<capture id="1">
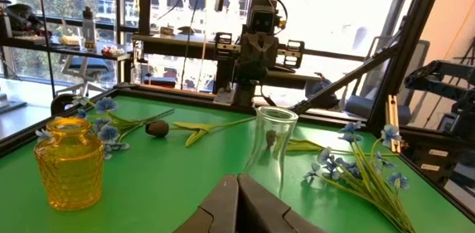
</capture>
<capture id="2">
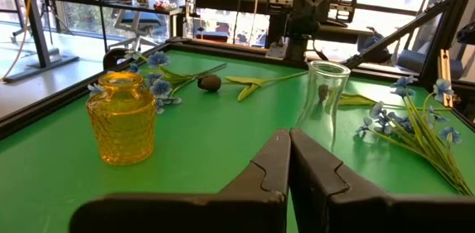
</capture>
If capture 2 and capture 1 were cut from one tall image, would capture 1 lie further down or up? up
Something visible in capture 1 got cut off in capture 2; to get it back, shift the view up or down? up
